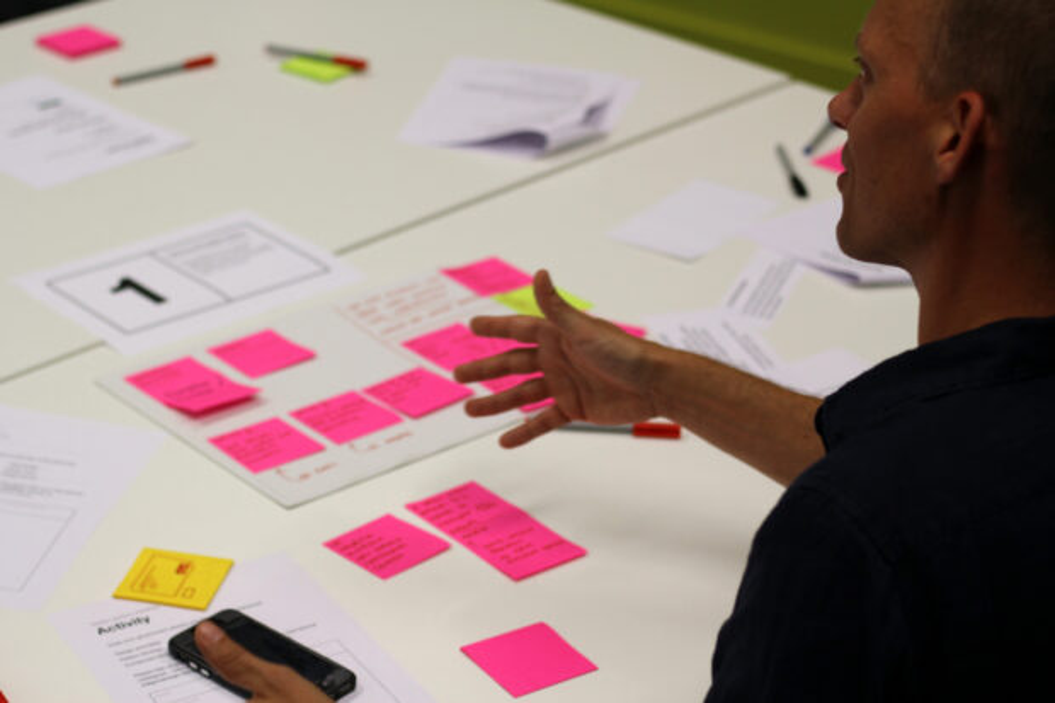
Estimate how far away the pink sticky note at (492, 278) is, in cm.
332.1
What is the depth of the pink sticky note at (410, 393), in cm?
309.3
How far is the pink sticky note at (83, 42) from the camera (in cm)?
399.2
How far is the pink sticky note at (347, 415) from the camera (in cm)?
305.0
